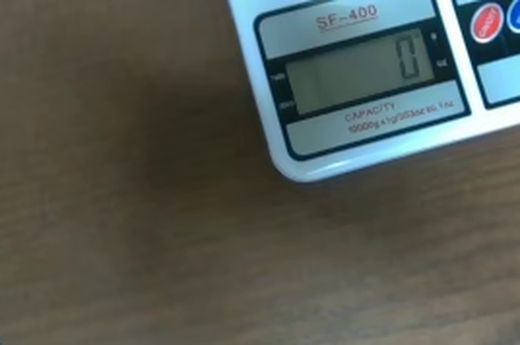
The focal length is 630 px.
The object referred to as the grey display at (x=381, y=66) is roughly 5.1 centimetres long.
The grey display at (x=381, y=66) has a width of 1.9 centimetres.
